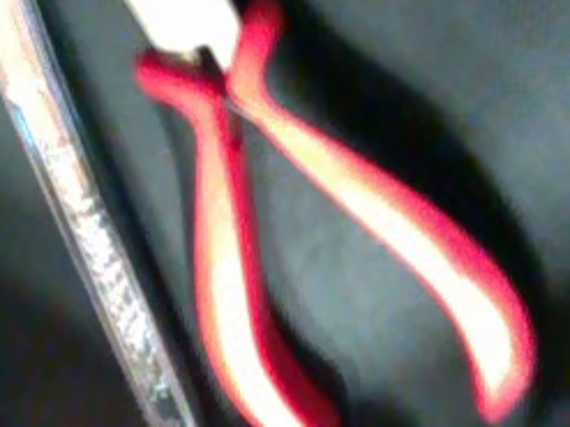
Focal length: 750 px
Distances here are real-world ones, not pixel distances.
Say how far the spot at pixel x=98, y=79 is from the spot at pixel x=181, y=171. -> 0.8 inches
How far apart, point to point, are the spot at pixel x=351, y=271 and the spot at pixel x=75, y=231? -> 1.8 inches
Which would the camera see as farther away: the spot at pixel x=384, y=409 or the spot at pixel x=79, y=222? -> the spot at pixel x=384, y=409
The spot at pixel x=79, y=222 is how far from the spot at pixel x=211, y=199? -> 0.9 inches
